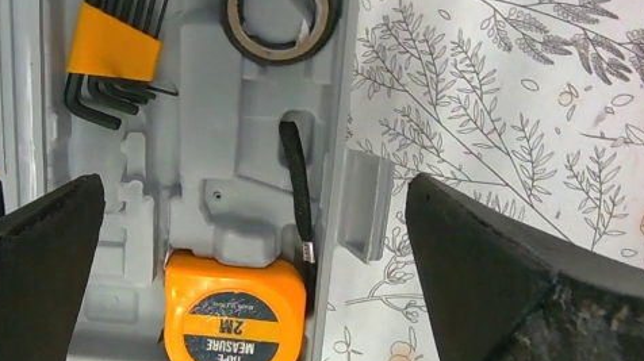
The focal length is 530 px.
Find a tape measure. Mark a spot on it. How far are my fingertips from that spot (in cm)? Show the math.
Where the fingertips would meet: at (252, 188), depth ≈ 14.9 cm
Tape measure: at (233, 329), depth ≈ 22.0 cm
Forward = object depth - fingertip depth = 22.0 - 14.9 = 7.1 cm
Right of the fingertips ≈ -0.8 cm
Down from the fingertips ≈ 6.7 cm
Straight-line distance = √(forward² + right² + down²) = √(7.1² + (-0.8)² + 6.7²) = 9.8 cm
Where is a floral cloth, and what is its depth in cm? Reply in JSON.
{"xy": [518, 72], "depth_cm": 21.9}
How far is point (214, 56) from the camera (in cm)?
20.4
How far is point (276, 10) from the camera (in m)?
0.203
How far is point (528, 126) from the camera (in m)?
0.224
